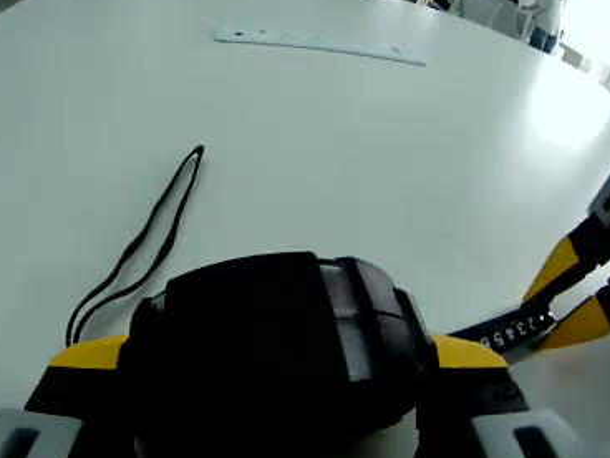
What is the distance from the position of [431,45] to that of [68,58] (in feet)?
1.895

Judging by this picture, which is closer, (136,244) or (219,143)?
(136,244)

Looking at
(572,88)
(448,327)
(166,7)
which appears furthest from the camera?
(572,88)

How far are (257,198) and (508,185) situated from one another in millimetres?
223

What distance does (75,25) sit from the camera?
1.127 feet

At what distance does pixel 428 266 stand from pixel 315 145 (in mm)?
120

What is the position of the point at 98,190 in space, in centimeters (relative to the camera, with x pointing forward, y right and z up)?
(18.0, -12.1, 2.0)

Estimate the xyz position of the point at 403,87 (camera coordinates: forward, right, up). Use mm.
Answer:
(368, 115, 160)

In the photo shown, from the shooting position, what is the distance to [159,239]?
16.9 cm

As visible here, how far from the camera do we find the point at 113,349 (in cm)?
9.0

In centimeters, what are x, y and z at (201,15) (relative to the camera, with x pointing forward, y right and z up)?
(41.9, -14.9, 30.2)

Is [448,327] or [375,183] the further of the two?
[375,183]

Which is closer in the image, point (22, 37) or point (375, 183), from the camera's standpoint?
point (375, 183)

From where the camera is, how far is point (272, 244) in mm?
184

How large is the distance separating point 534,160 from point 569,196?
0.060 meters

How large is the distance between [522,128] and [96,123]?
473 millimetres

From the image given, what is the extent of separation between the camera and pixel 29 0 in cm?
42.6

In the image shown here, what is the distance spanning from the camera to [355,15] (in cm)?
56.7

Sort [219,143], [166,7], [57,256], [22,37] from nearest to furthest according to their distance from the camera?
[57,256] < [219,143] < [22,37] < [166,7]

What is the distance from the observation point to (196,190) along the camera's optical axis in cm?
19.8

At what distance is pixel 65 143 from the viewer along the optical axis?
0.650 ft

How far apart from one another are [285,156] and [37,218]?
0.166 m

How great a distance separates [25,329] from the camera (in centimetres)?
11.8
